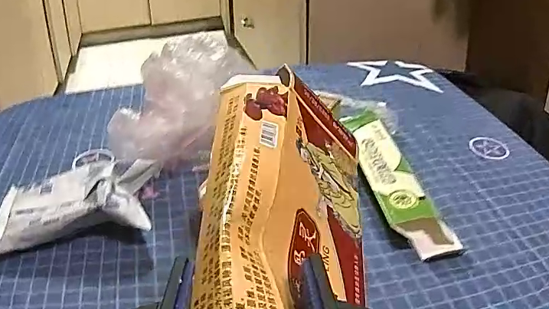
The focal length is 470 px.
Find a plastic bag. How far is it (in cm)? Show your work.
Pixel: (172, 126)
Opposite edges: (149, 159), (212, 34)
Size in pixels = √((212 - 149)² + (159 - 34)²) = 140 px
True size ≈ 11.2 cm
Distance = focal length × true size / size in pixels = 470 × 11.2 / 140 = 37.6 cm
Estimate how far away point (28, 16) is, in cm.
139.4
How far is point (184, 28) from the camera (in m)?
2.583
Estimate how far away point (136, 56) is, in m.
2.313
